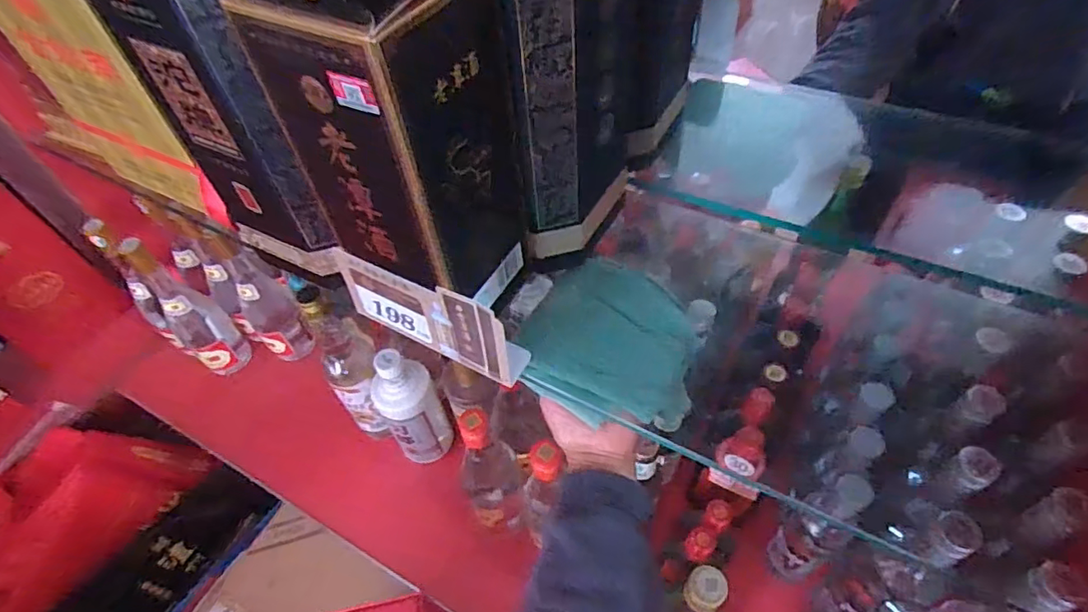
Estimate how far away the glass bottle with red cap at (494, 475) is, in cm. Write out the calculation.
Endpoints: (478, 407), (489, 527)
Real size ≈ 13.6 cm
Size in pixels = √((489 − 478)² + (527 − 407)²) = 121 px
Focal length ≈ 560 px
Distance from the camera = focal length × real size / size in pixels = 560 × 13.6 / 121 = 62.9 cm
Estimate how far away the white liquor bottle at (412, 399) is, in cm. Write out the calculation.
Endpoints: (383, 349), (433, 462)
Real size ≈ 15.8 cm
Size in pixels = √((433 − 383)² + (462 − 349)²) = 124 px
Distance from the camera = focal length × real size / size in pixels = 560 × 15.8 / 124 = 71.4 cm
